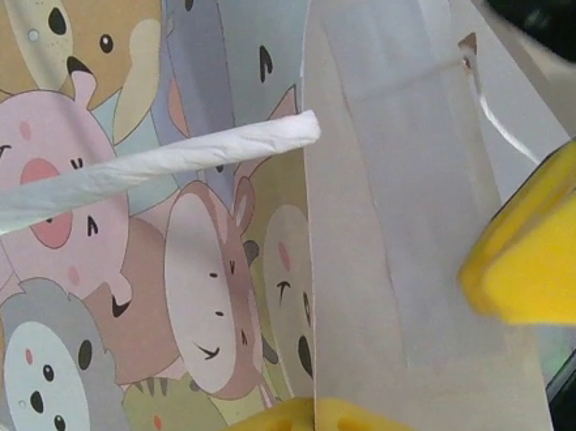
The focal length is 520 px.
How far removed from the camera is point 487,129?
59.1 cm

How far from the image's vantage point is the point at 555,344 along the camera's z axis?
1.650 feet

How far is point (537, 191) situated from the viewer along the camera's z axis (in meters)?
0.154

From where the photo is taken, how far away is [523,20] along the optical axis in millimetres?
174

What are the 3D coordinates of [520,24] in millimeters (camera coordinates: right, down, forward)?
(81, -66, 176)

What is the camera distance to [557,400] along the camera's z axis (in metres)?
0.473

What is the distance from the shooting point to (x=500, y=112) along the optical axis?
0.615 meters

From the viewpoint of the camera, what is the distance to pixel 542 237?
117mm

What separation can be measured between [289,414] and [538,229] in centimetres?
7.4

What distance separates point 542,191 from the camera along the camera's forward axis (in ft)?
0.496

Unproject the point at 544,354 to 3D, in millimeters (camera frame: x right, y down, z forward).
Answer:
(254, 138, 492)

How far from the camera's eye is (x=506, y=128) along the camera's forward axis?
606 millimetres

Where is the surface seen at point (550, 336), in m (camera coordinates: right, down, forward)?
(0.267, 0.123, 0.505)
